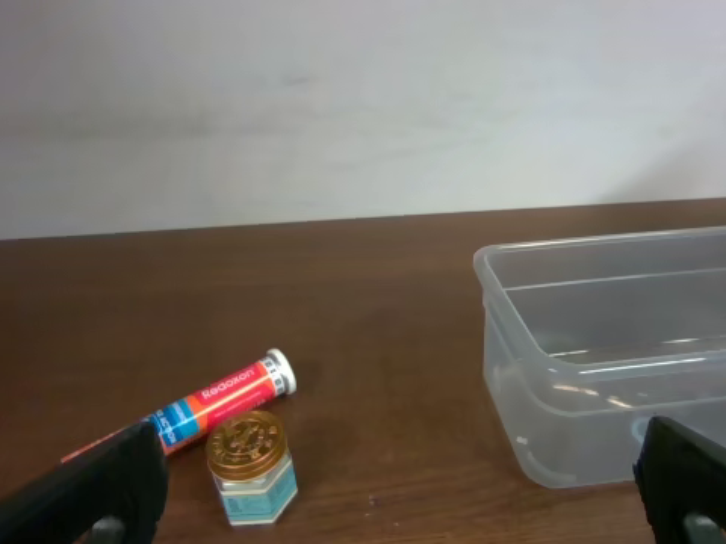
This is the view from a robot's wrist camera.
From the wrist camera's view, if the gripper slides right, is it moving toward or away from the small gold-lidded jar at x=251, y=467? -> away from
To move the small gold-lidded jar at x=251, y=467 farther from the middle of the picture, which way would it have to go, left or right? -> left
